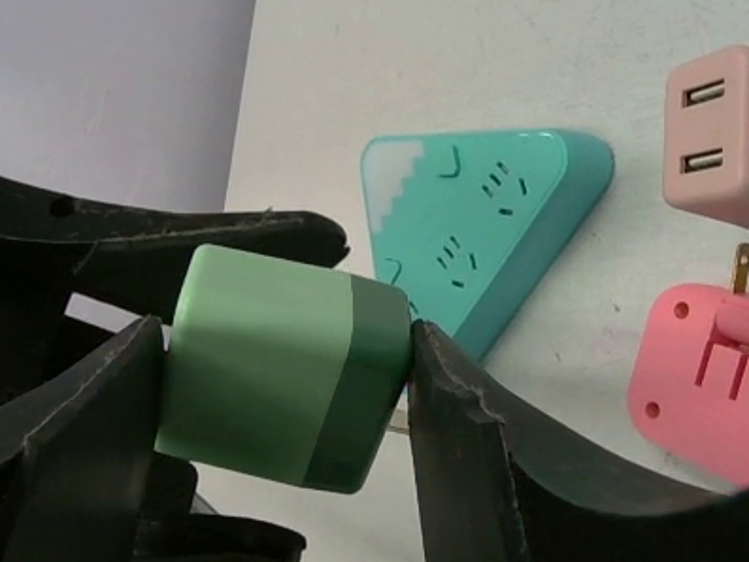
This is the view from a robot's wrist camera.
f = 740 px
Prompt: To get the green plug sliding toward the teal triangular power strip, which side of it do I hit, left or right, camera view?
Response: left

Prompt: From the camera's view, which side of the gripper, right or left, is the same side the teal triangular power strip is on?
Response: right

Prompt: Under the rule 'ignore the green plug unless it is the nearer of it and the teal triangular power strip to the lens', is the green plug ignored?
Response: no

